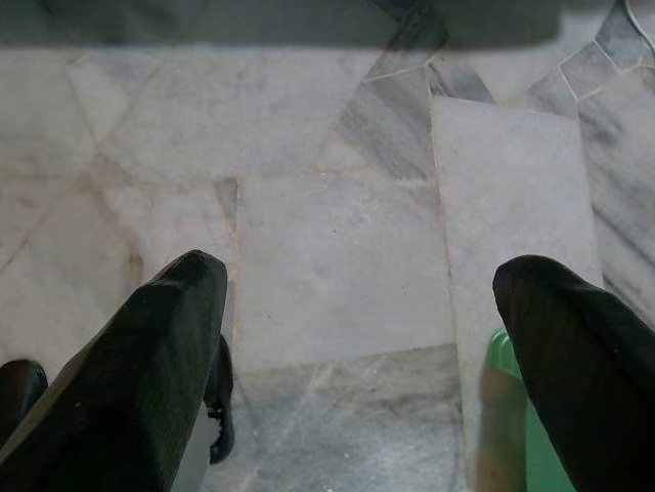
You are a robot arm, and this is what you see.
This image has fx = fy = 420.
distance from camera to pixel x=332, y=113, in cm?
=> Roughly 71.9 cm.
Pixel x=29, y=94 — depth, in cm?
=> I'd estimate 65.9 cm.
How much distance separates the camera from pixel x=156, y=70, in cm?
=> Depth: 68.8 cm.
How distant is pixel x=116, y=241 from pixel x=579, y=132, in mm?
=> Looks like 850 mm.
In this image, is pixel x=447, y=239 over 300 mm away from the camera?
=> Yes
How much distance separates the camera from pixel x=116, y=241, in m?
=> 0.651 m from the camera.
